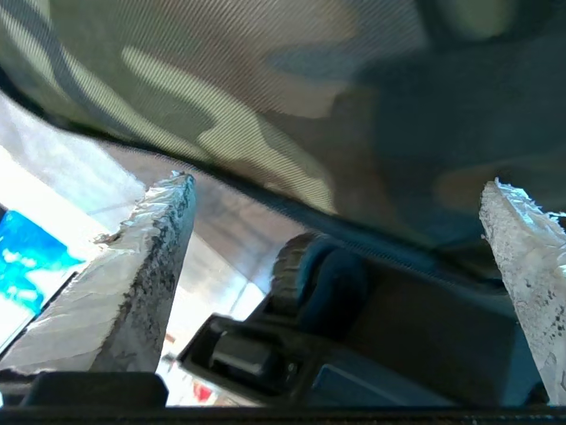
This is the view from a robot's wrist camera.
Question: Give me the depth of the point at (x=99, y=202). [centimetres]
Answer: 91.6

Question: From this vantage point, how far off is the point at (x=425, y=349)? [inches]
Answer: 16.5

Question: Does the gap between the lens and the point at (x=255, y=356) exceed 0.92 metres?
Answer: No.

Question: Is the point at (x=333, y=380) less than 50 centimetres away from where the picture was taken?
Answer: Yes.

